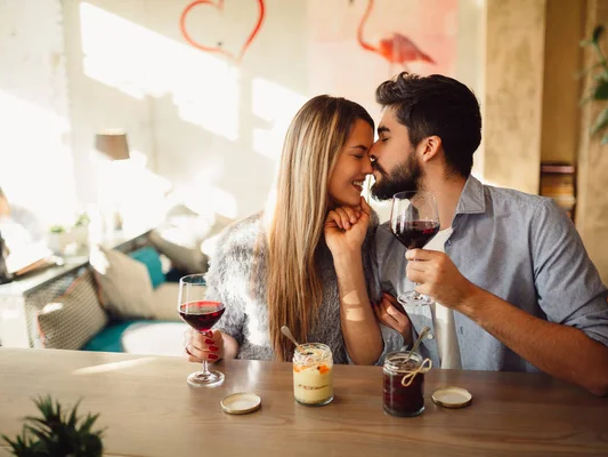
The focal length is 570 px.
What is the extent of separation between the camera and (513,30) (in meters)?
3.80

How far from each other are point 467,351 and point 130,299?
2375mm

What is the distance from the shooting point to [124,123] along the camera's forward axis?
16.5ft

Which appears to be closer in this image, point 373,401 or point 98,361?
point 373,401

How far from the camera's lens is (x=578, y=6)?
396cm

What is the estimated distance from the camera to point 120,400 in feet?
4.01

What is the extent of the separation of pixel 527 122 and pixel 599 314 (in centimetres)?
280

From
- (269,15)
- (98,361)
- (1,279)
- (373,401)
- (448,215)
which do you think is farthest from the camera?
(269,15)

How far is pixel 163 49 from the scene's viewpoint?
16.5 feet

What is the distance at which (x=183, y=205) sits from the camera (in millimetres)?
4717

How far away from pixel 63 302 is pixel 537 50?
11.0 feet

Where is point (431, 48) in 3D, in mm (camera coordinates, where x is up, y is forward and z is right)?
(1447, 4532, 1030)

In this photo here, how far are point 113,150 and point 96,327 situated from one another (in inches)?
68.2

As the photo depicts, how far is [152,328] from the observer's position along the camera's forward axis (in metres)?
3.45

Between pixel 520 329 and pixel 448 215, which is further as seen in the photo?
pixel 448 215

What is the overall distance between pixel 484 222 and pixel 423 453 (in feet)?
2.85

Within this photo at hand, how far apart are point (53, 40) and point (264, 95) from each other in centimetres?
182

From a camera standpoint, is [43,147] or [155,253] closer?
[155,253]

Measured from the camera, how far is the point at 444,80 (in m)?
1.82

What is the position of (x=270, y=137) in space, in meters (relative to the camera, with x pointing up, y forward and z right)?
(0.80, 4.99, -0.29)

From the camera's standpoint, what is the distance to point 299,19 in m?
4.73

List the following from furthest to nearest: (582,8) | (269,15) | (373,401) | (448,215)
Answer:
1. (269,15)
2. (582,8)
3. (448,215)
4. (373,401)

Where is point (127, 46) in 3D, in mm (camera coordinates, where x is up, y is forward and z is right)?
(1610, 5053, -1563)
